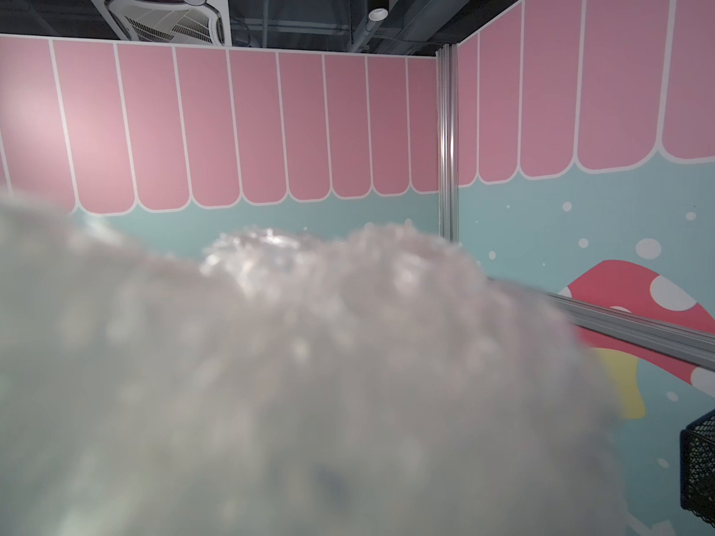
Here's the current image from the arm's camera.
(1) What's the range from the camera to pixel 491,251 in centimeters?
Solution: 72.2 cm
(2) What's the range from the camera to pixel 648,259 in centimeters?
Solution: 47.0 cm
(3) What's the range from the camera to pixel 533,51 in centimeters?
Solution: 58.0 cm
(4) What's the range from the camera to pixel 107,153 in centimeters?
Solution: 53.0 cm
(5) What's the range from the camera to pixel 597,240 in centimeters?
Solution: 52.4 cm
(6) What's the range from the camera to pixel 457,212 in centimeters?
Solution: 80.6 cm
